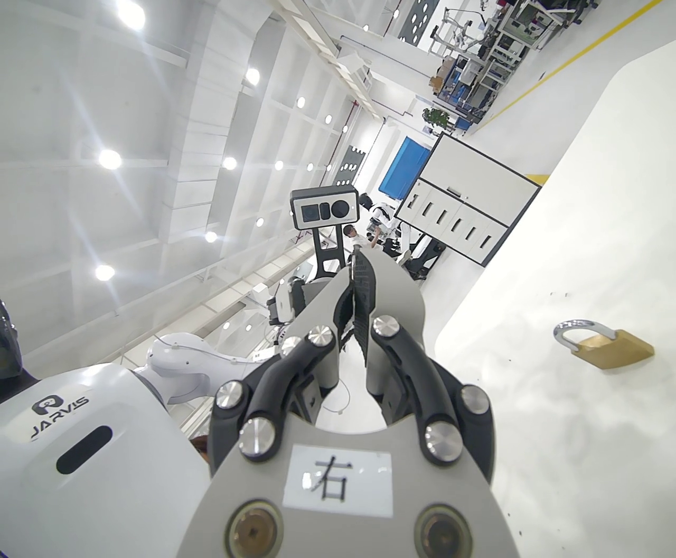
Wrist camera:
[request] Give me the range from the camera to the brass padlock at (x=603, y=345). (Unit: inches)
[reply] approximately 7.1 in
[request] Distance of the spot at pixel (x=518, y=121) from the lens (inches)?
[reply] approximately 137.8 in
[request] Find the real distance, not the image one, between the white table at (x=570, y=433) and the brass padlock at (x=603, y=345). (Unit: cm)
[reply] approximately 8.4 cm
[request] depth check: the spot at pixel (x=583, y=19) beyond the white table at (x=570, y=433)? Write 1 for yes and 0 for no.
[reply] 1
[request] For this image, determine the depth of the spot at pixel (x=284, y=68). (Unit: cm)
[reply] approximately 419.3 cm
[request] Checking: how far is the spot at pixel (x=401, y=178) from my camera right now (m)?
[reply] approximately 2.384 m
